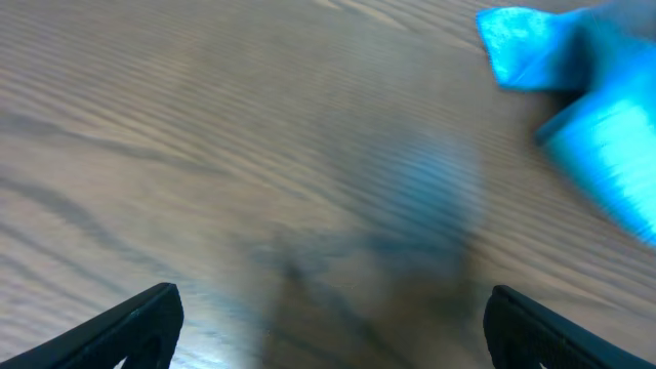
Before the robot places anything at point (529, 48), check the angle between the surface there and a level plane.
11 degrees
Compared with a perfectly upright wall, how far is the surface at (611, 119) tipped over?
42 degrees
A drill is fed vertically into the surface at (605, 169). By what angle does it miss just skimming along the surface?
20 degrees
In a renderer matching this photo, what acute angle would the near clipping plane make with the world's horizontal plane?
26 degrees
